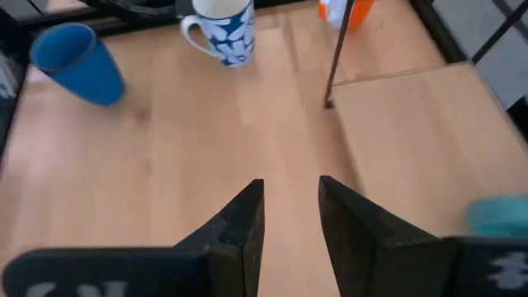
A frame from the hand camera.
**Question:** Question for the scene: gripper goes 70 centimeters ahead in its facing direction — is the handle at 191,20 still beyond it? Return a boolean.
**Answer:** False

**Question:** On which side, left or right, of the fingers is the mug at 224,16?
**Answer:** Left.

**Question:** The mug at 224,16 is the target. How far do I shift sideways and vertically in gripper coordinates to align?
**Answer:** 2.5 inches to the left; 3.8 inches up.

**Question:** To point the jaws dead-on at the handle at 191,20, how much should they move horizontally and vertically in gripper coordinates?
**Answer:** 4.5 inches to the left; 3.7 inches up.

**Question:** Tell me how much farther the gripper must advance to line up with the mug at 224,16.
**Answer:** 11.9 inches.

